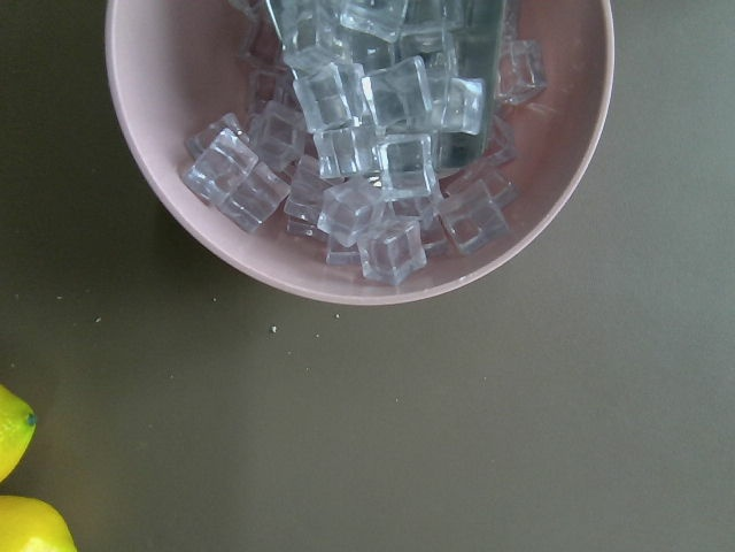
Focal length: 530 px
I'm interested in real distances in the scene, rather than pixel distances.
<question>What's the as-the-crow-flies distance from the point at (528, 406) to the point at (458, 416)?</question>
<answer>1.7 in</answer>
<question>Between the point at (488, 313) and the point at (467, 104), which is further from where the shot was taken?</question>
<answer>The point at (488, 313)</answer>
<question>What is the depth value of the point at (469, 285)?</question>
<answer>12.5 in</answer>
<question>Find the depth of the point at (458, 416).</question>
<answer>12.7 in</answer>
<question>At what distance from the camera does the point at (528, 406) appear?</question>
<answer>12.8 in</answer>
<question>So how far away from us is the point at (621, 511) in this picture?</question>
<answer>13.1 in</answer>
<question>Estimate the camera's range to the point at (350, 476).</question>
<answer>12.6 in</answer>
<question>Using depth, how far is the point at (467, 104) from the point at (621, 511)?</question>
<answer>10.8 in</answer>
